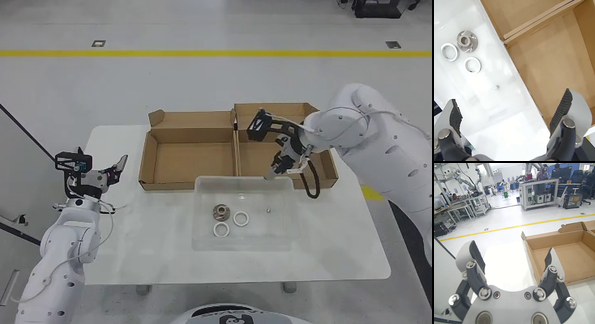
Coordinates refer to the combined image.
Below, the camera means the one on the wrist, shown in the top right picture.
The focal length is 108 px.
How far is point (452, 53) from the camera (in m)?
0.30
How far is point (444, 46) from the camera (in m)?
0.29
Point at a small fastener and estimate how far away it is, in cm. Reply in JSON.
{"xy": [497, 87], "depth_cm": 33.8}
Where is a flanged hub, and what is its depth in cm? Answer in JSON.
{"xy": [466, 41], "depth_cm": 28.6}
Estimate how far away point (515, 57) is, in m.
0.31
